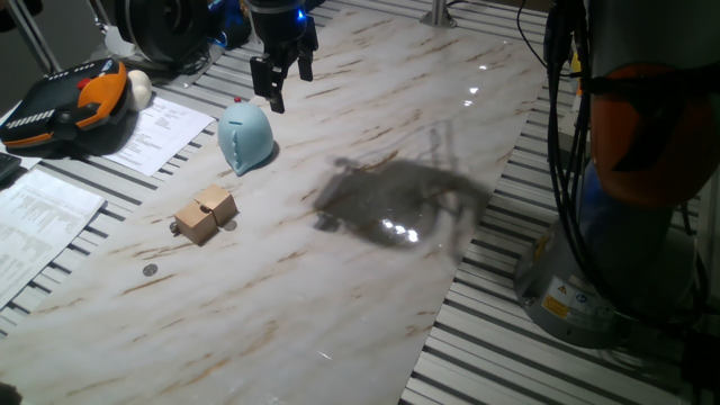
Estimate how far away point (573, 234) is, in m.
0.680
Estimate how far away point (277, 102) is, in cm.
78.7
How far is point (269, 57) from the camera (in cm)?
73.6
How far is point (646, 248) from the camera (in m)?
0.642
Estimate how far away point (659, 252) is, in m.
0.644
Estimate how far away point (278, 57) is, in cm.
74.5
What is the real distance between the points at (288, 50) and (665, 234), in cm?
55.9
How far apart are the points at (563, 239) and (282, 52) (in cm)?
47.1
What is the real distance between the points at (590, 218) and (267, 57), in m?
0.488
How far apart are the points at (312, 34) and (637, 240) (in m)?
0.546
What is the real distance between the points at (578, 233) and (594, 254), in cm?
3.3
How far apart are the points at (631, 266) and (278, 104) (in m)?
0.538
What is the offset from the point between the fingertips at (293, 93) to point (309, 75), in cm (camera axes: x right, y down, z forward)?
2.6, -3.3, 1.6
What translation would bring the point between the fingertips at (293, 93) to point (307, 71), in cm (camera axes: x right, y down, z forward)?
2.2, -3.9, 1.1
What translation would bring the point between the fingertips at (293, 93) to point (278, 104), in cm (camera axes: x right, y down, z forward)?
-1.7, 2.5, -4.3
